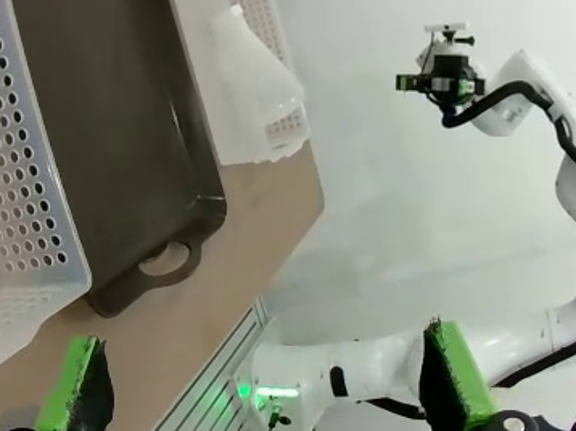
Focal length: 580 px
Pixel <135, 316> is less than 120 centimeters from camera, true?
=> yes
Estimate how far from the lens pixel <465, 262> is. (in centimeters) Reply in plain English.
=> The range from the camera to pixel <465, 262> is 208.7 centimeters.
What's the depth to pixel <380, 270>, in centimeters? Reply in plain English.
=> Pixel <380, 270> is at a depth of 216.8 centimeters.
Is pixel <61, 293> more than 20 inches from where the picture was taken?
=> no
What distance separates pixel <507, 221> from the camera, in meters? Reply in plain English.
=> Measured from the camera, pixel <507, 221> is 1.976 meters away.
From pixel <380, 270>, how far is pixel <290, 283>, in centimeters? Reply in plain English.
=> The distance from pixel <380, 270> to pixel <290, 283> is 34.7 centimeters.
